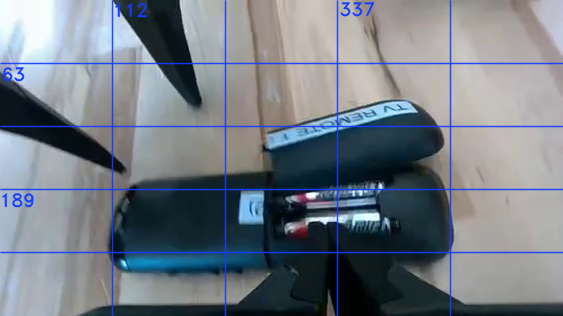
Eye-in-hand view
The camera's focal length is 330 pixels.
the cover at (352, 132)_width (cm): 3
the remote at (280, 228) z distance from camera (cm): 13
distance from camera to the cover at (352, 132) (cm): 13
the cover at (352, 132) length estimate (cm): 7
